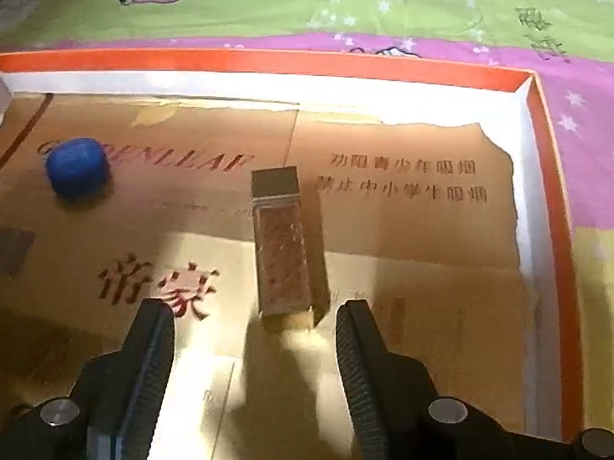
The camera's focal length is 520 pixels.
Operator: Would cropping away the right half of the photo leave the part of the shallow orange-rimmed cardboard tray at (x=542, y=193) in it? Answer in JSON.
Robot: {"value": "no"}
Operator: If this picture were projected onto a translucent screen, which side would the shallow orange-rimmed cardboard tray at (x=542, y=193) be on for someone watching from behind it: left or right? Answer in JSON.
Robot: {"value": "left"}
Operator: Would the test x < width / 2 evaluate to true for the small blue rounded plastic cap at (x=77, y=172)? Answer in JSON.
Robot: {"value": "yes"}
